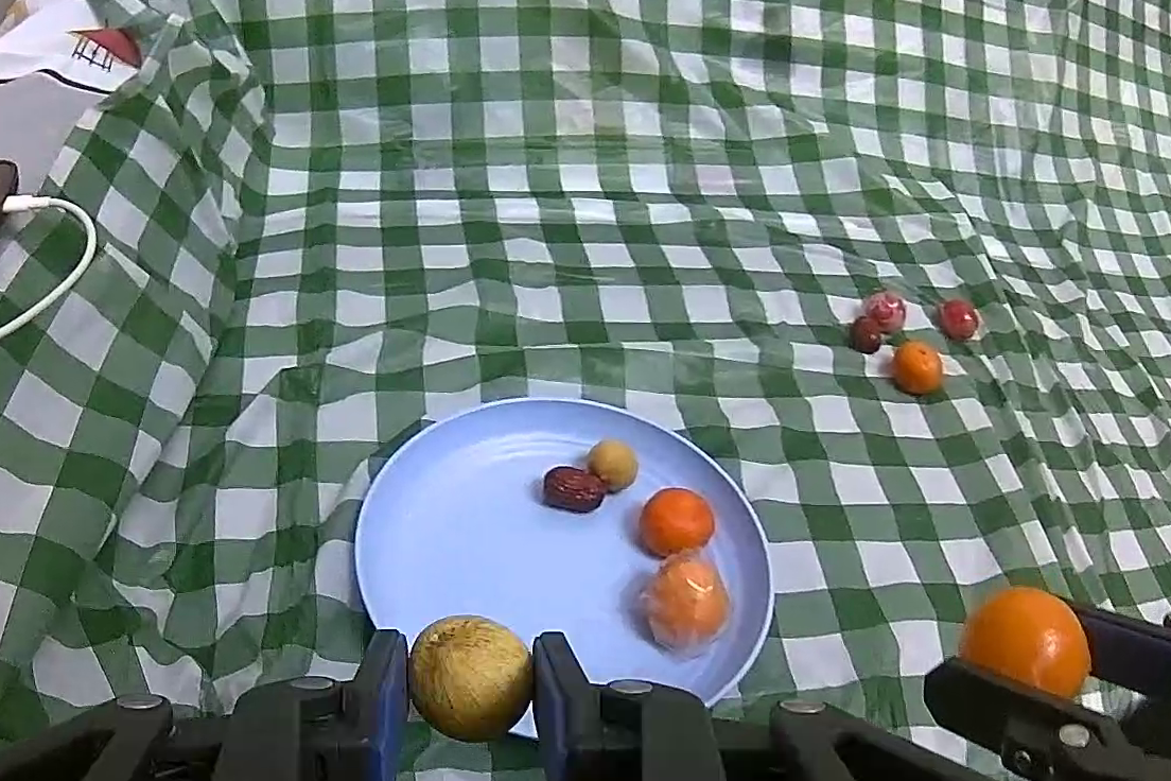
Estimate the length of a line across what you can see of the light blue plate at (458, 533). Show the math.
Actual span ≈ 20.1 cm
Opposite edges: (369, 492), (772, 581)
Span in pixels = √((772 - 369)² + (581 - 492)²) = 413 px
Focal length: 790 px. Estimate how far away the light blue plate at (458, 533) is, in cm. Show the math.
Depth = focal length × actual span / span in pixels = 790 × 20.1 / 413 = 38.4 cm
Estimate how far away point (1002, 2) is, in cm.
59.5
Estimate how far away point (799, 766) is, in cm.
7.9
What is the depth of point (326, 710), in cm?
10.0
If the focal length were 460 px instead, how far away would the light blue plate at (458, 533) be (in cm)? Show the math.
Depth = focal length × actual span / span in pixels = 460 × 20.1 / 413 = 22.4 cm
